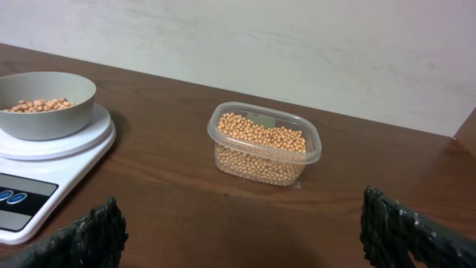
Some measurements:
* **finger-to-scale @ column 45, row 166 gap (cm):** 29
* **the bowl @ column 50, row 125 sideways distance from gripper (cm):** left by 22
* **the bowl @ column 50, row 125 ahead of fingertips along the approach axis (cm):** 18
